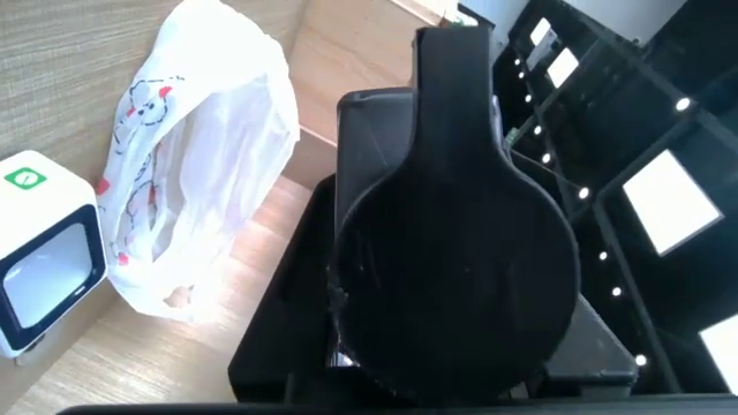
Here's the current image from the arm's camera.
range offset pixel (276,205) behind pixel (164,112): 52.7 cm.
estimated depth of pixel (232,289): 66.9 cm.
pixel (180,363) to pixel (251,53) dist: 45.4 cm.
